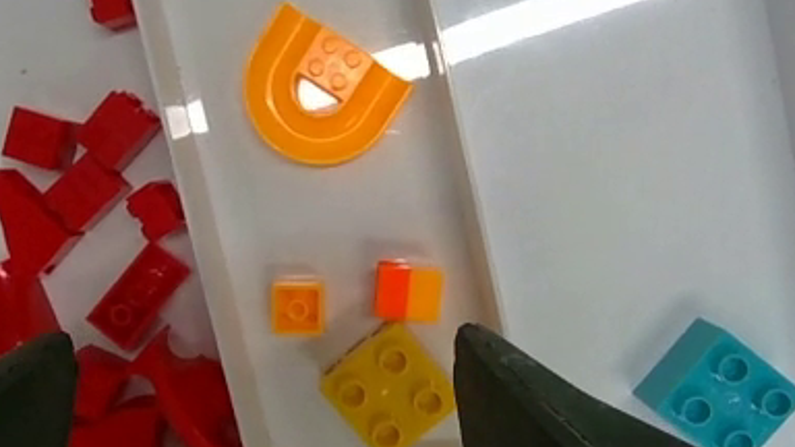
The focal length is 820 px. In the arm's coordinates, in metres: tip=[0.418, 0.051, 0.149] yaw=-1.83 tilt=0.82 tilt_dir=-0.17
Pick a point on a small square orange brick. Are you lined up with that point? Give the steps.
Small square orange brick: at (295, 296)
Where the gripper would land, going straight down: (309, 283)
Gap right in the image ≈ -0.004 m
Gap up in the image ≈ -0.004 m
Image right, in the arm's axes = (cos(yaw), sin(yaw)) = (cos(-1.83), sin(-1.83)) = (-0.256, -0.967)
Image up, in the arm's axes = (-sin(yaw), cos(yaw)) = (0.967, -0.256)
Move = gap right · image right + gap up · image up = -0.004 · (-0.256, -0.967) + (-0.004) · (0.967, -0.256) = (-0.003, 0.005) m
Goal = tip + move = (0.418, 0.051) + (-0.003, 0.005) = (0.415, 0.056) m
Distance to move = √((-0.003)² + 0.005²) = 0.006 m
Lined up (within 0.02 m)? 0.006 < 0.02, so yes
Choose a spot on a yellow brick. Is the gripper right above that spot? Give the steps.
Yellow brick: at (386, 388)
Where the gripper would land, going straight down: (309, 283)
Gap right in the image ≈ 0.023 m
Gap up in the image ≈ -0.030 m
Image right, in the arm's axes = (cos(yaw), sin(yaw)) = (cos(-1.83), sin(-1.83)) = (-0.256, -0.967)
Image up, in the arm's axes = (-sin(yaw), cos(yaw)) = (0.967, -0.256)
Move = gap right · image right + gap up · image up = 0.023 · (-0.256, -0.967) + (-0.030) · (0.967, -0.256) = (-0.035, -0.015) m
Goal = tip + move = (0.418, 0.051) + (-0.035, -0.015) = (0.383, 0.036) m
Distance to move = √((-0.035)² + (-0.015)²) = 0.038 m
Lined up (within 0.02 m)? 0.038 ≥ 0.02, so no
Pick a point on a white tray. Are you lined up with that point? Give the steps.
White tray: at (622, 152)
Where the gripper would land, going straight down: (309, 283)
Gap right in the image ≈ 0.097 m
Gap up in the image ≈ 0.040 m
Image right, in the arm's axes = (cos(yaw), sin(yaw)) = (cos(-1.83), sin(-1.83)) = (-0.256, -0.967)
Image up, in the arm's axes = (-sin(yaw), cos(yaw)) = (0.967, -0.256)
Move = gap right · image right + gap up · image up = 0.097 · (-0.256, -0.967) + 0.040 · (0.967, -0.256) = (0.014, -0.104) m
Goal = tip + move = (0.418, 0.051) + (0.014, -0.104) = (0.432, -0.053) m
Distance to move = √(0.014² + (-0.104)²) = 0.105 m
Lined up (within 0.02 m)? 0.105 ≥ 0.02, so no
